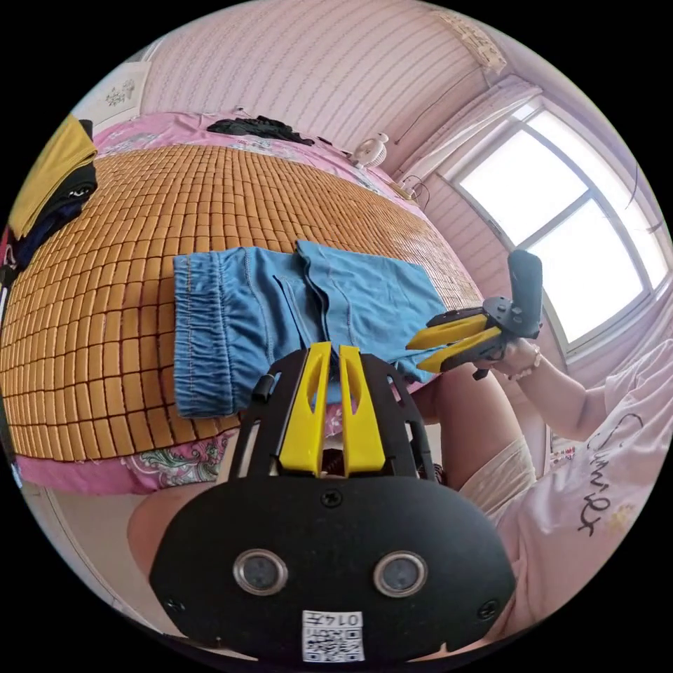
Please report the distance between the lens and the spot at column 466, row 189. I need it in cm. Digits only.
146
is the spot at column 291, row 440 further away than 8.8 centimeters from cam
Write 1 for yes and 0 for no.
0
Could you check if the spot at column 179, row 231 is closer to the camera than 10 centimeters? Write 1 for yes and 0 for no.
0
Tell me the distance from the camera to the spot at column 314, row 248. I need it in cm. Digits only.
32
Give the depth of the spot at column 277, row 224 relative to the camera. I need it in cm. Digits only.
36
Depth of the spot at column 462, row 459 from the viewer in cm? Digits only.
32
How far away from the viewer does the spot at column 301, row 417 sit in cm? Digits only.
8
